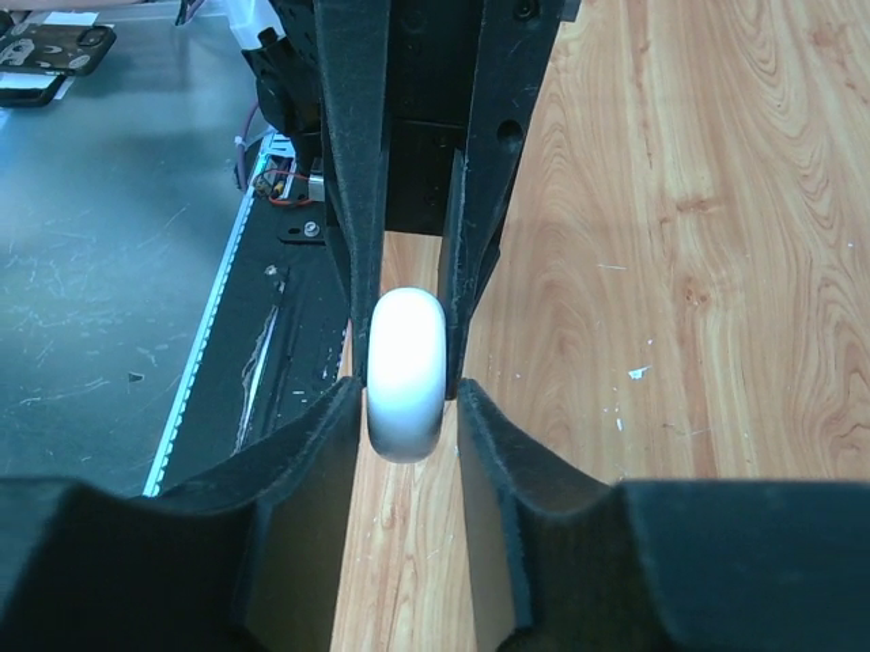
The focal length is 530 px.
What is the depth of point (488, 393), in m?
0.393
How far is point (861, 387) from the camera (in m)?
0.363
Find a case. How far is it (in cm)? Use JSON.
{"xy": [409, 356], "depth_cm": 13.3}
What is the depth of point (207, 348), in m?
0.435
